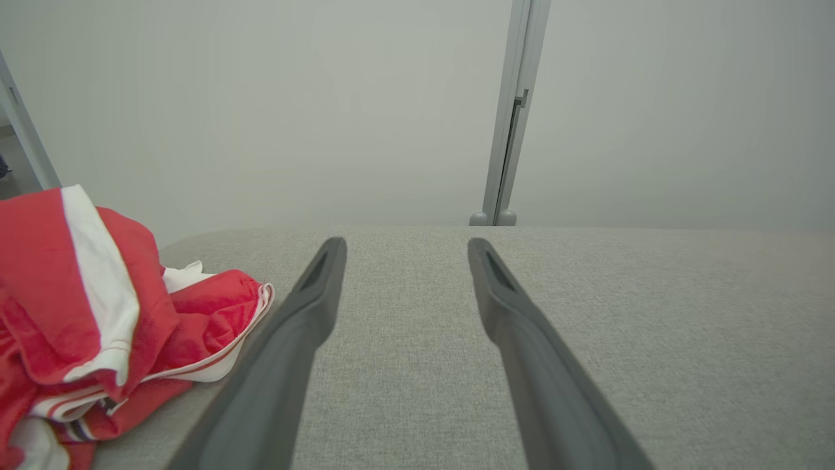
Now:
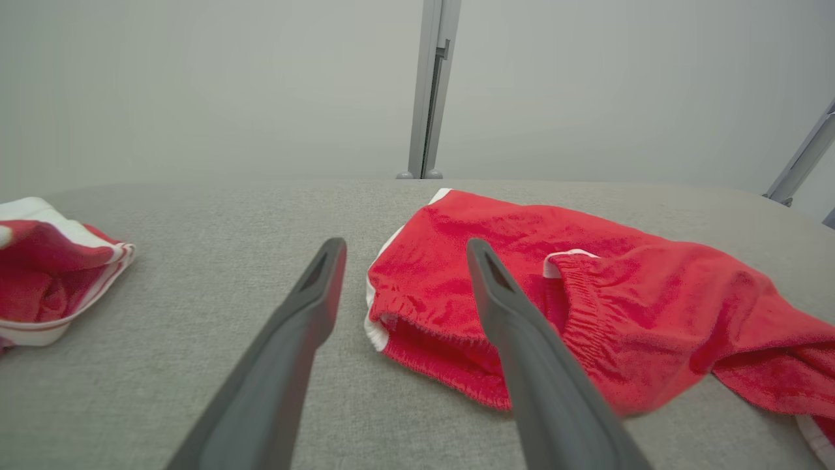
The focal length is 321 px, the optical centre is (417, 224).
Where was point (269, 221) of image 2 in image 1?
[378, 269]
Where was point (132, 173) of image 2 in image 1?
[235, 208]
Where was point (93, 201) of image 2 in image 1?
[225, 242]
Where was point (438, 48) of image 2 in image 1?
[517, 98]
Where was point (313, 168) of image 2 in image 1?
[392, 208]
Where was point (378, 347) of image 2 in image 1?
hidden
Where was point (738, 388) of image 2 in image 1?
out of view
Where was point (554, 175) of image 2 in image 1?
[633, 218]
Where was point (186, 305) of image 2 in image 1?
[323, 348]
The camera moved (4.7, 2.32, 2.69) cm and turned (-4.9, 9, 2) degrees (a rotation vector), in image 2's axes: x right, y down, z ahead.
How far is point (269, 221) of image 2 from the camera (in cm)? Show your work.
In image 1: (378, 269)
Lens distortion: small
Without the rotation = (378, 269) rotated by (4.9, -9, -2) degrees = (327, 244)
Disparity in x = 327 - 269 = 58 px
Pixels from centre = 327 - 417 = -90 px
Depth = (focal length · move right - pixels from centre · move ahead) / disparity = (321 · 4.7 - (-90) · 2.69) / 58 = (1508.7 - (-242.1)) / 58 = 1750.8 / 58 = 30.2 cm
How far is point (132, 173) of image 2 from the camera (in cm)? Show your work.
In image 1: (235, 208)
Lens distortion: too large to triangulate
Depth by eye ≈ 62.8 cm
